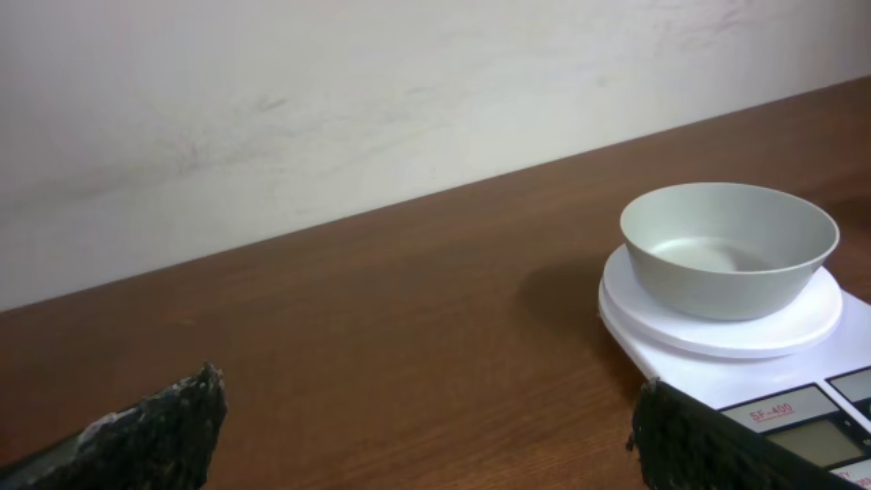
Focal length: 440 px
- how far the bowl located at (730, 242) from gripper fingers
I need it in cm. Round it. Number only.
= 32
- How far is the scale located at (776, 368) beyond where the jaws currently end, along the gripper axis? I need it in cm. Round it. Number only.
= 13
- how much left or right till im lined up with the scale
I need it in cm. Round it.
= right by 20
